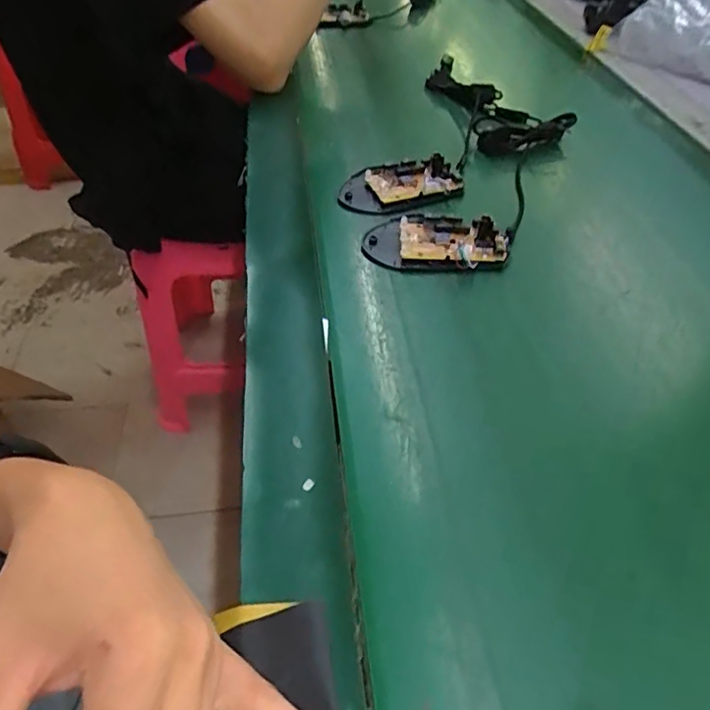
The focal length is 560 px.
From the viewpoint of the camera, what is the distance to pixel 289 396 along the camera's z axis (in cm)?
33.6

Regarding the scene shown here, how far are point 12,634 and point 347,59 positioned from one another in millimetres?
862

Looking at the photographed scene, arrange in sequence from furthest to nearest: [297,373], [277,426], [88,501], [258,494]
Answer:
[297,373], [277,426], [258,494], [88,501]

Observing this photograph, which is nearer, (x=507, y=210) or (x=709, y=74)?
(x=507, y=210)

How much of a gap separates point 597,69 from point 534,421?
1.798ft

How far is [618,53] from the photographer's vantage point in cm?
73.1

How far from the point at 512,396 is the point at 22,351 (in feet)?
4.61

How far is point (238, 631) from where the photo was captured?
24.5 centimetres

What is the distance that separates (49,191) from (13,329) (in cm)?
80.8

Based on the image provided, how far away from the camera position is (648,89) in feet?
2.38

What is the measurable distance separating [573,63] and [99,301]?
132.2 centimetres

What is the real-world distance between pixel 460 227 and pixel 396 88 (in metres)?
0.41

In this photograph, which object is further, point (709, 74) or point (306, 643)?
point (709, 74)

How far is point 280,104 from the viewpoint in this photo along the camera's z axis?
67.1cm

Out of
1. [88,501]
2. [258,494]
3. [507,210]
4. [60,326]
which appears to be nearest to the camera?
[88,501]

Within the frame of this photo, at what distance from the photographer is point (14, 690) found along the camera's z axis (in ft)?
0.58

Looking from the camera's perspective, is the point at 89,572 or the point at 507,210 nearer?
the point at 89,572

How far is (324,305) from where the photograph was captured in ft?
1.29

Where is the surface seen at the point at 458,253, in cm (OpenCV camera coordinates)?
(7.7, -7.5, 41.8)

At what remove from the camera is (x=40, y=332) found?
4.958ft

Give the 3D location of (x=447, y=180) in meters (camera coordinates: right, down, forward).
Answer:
(0.081, -0.153, 0.494)

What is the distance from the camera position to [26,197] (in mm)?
2098

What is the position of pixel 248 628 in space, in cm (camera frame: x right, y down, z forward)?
(-4.6, 11.9, 24.5)
